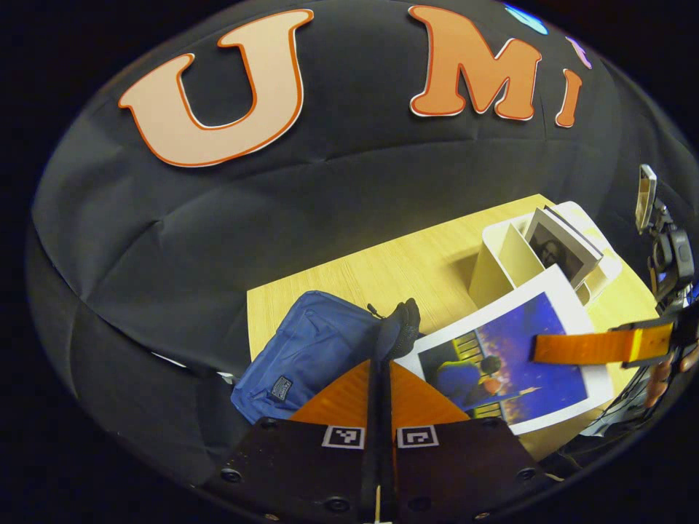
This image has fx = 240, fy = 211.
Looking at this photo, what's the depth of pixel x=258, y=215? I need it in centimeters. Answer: ~45.2 cm
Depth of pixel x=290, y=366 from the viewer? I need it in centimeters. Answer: ~35.3 cm
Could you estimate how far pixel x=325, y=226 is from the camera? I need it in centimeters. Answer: ~53.6 cm
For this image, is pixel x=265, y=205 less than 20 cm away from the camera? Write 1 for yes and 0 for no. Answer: 0
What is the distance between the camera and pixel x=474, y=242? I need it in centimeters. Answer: ~60.0 cm
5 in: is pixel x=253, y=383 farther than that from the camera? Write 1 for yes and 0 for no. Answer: 1
